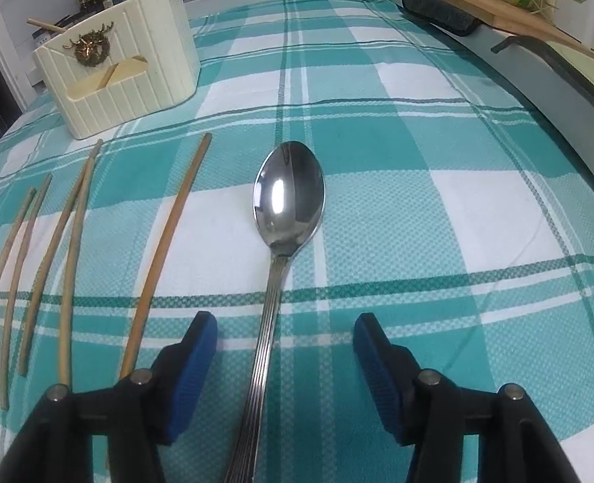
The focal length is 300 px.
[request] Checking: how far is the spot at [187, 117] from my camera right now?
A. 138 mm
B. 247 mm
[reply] B.
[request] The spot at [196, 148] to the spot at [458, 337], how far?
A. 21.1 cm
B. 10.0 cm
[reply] A.
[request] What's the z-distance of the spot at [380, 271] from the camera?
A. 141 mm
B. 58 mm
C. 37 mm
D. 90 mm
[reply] A.
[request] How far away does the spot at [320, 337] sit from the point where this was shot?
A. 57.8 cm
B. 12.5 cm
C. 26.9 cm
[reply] B.
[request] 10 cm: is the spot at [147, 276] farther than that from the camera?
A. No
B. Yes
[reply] B.
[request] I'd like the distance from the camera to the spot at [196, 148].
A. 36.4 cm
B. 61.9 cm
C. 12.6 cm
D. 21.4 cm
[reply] D.
